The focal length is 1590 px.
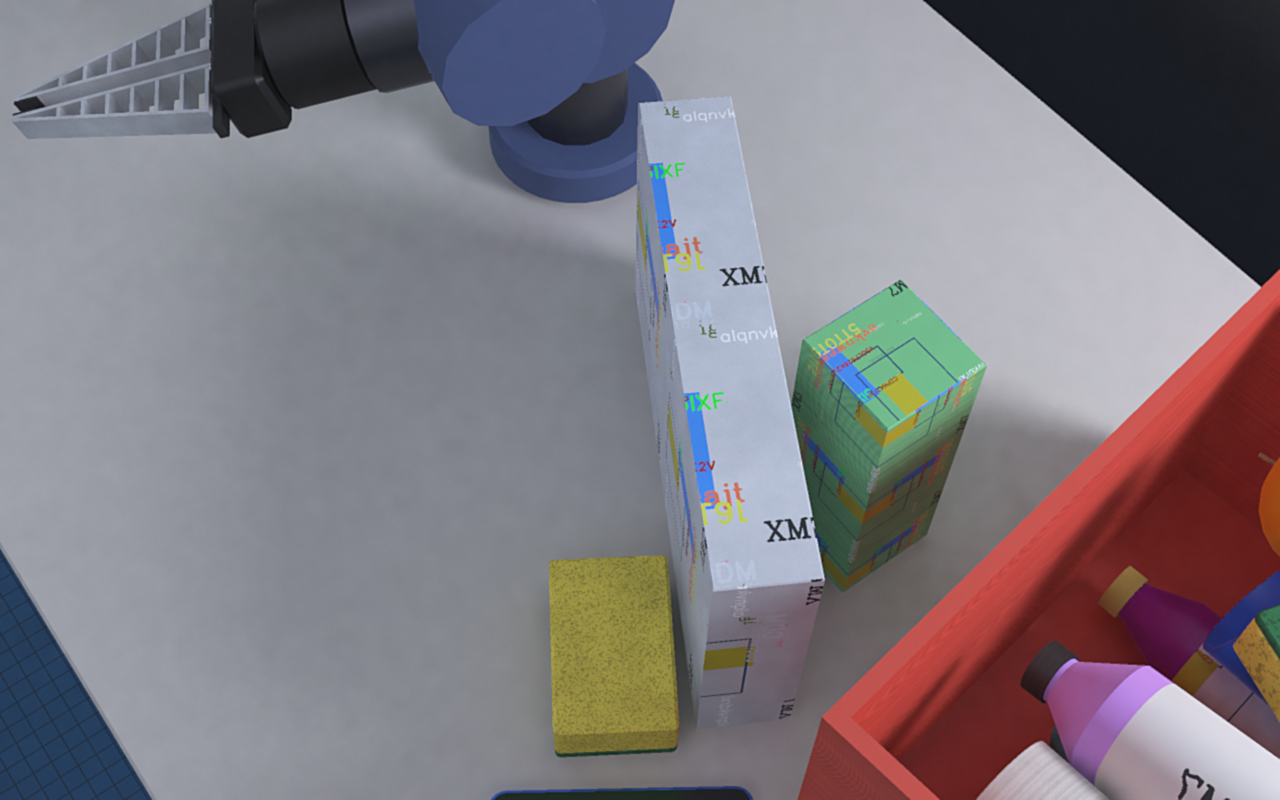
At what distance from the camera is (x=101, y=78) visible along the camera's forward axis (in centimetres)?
91.1

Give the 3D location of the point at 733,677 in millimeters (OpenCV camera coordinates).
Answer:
(51, 152, 873)

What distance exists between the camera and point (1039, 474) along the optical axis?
102.9cm

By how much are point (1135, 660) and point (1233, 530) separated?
117 mm

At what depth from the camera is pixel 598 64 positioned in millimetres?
1041

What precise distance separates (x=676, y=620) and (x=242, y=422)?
1.034ft

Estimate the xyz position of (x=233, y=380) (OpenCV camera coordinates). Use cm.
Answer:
(-27.1, -1.3, 106.0)

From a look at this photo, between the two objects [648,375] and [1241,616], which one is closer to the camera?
[1241,616]

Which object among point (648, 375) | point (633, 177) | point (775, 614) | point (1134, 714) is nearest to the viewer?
point (1134, 714)

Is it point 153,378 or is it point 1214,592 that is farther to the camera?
point 153,378

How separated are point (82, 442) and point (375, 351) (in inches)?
7.77

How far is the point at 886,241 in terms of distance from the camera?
112.9 centimetres

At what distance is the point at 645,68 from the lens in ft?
3.986

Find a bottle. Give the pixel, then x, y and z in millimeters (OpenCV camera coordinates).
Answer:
(1183, 656), at (312, 147, 914)

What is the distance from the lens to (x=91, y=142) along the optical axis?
1.169 m

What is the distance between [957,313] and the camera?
1096 millimetres

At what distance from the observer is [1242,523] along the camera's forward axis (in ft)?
3.308

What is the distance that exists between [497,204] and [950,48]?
14.83 inches
